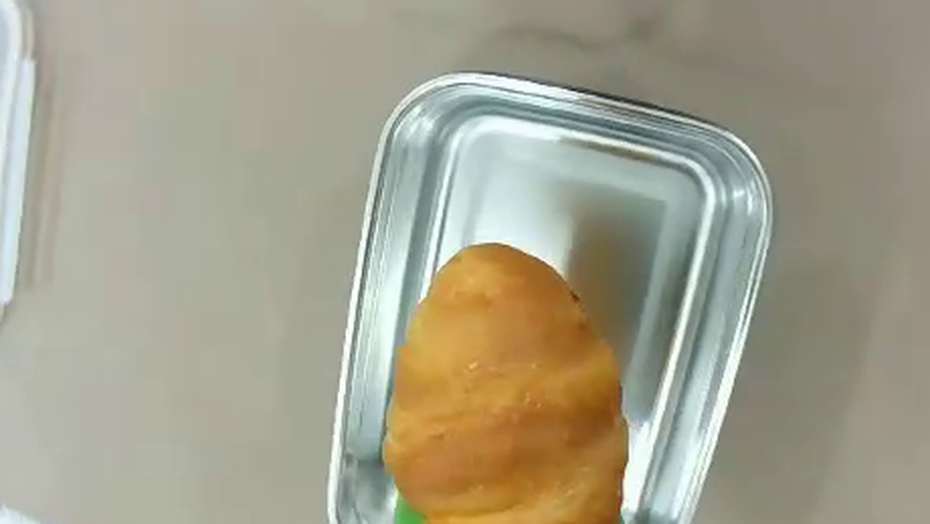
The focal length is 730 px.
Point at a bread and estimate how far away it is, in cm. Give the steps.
Position in the image: (508, 427)
Edge pixels: (411, 505), (619, 505)
Apparent size = 619 − 411 = 208 px
Real size ≈ 3.3 cm
Depth = focal length × real size / apparent size = 730 × 3.3 / 208 = 11.6 cm
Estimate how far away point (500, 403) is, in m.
0.107
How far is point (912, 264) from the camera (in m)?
0.266
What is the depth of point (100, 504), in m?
0.348
